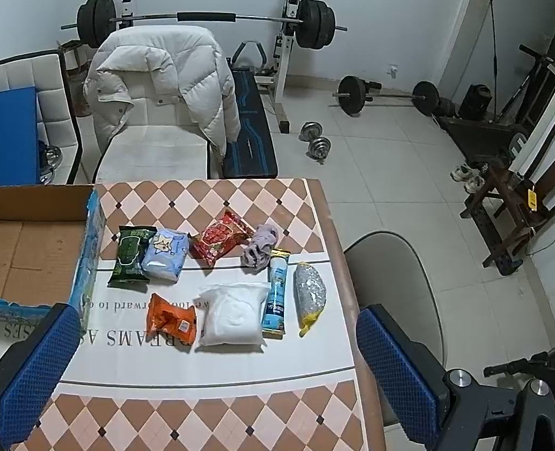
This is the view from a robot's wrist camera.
The empty open cardboard box near <17, 255> from the surface at <415, 160>, distance, in centimetres? -> It comes to 228.4 cm.
The white bag near <232, 314> — depth, in centimetres? -> Roughly 51.3 cm.
the depth at the surface at <197, 343>, in centimetres? -> The surface at <197, 343> sits about 52.4 cm away.
depth of the surface at <367, 95> relative to the surface at <415, 160>, how much more
Answer in centimetres. -> The surface at <367, 95> is 33.0 cm farther back.
The empty open cardboard box near <17, 255> or the surface at <325, 126>: which one is farther away from the camera? -> The surface at <325, 126>, I'd say.
